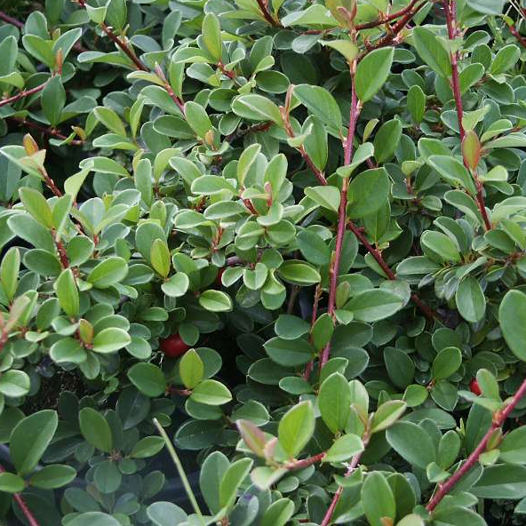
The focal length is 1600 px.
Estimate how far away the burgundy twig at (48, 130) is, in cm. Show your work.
Opposite edges: (10, 119), (82, 131)
True size: about 2.9 cm
Size in the image = sqrt((82 - 10)^2 + (131 - 119)^2) = 73 px
Distance from the camera = focal length * true size / size in the image = 1600 * 2.9 / 73 = 63.6 cm
